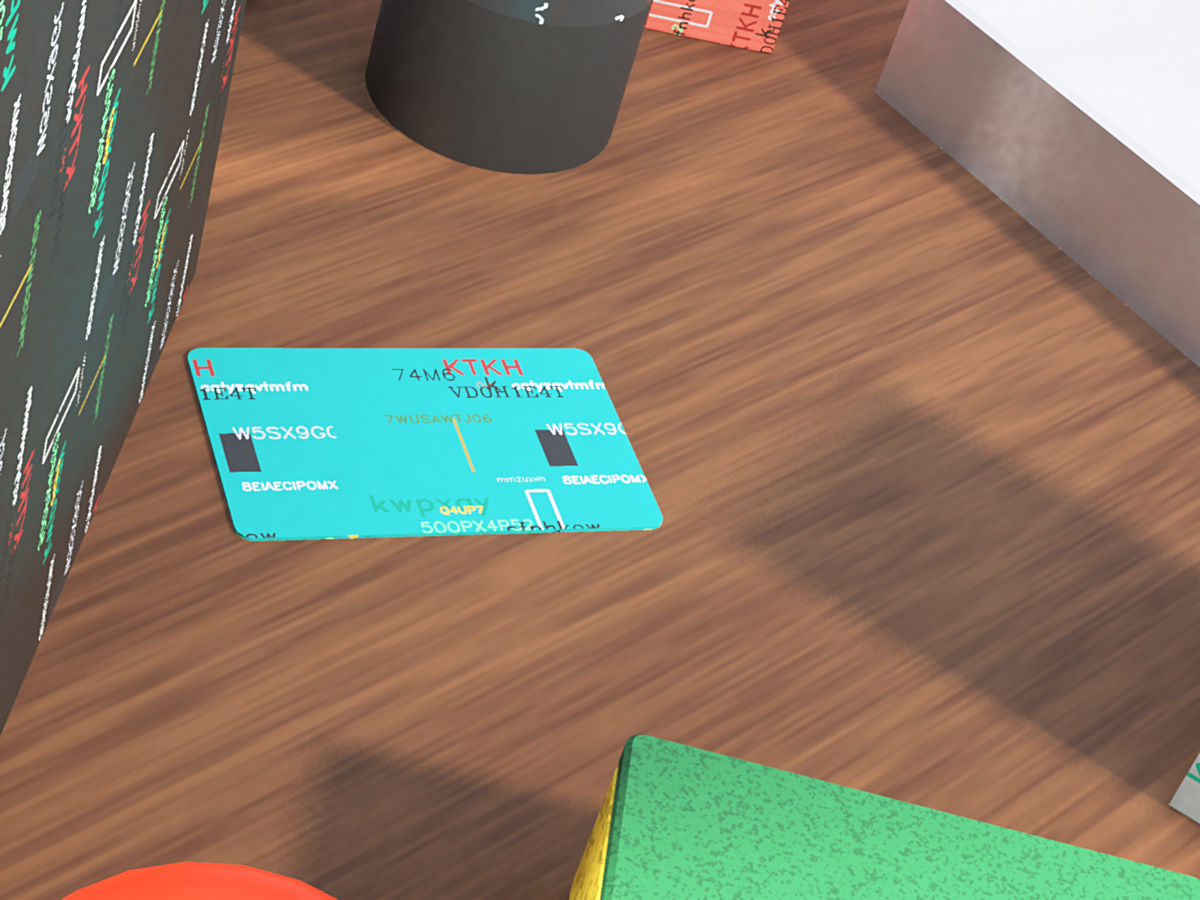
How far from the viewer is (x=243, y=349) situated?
1.652 feet

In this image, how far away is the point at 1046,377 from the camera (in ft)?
1.864

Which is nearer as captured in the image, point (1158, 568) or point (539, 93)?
point (1158, 568)

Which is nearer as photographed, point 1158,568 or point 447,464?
point 447,464

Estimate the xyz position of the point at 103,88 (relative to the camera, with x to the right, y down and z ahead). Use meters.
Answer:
(-0.067, -0.049, 0.340)

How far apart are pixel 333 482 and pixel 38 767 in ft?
0.302

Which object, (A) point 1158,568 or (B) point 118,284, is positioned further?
(A) point 1158,568

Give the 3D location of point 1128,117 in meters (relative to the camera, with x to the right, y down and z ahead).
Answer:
(0.139, -0.087, 0.662)

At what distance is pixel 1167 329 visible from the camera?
591 millimetres

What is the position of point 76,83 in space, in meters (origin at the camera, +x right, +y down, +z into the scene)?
(-0.066, -0.046, 0.318)

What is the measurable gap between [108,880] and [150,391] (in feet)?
0.570

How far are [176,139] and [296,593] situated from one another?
0.279ft

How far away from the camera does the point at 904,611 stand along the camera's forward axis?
49.6 cm

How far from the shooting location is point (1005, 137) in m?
0.615

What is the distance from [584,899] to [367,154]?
0.225 meters

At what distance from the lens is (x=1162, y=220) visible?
58.4 cm

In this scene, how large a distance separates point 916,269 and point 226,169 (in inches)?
6.33

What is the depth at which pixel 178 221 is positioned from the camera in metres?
0.465

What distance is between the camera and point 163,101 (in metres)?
0.402

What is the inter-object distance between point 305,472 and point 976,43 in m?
0.224

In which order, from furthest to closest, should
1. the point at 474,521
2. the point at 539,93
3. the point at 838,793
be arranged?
the point at 539,93 > the point at 474,521 > the point at 838,793

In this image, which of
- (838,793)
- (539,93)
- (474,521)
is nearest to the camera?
(838,793)

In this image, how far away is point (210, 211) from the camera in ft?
1.760
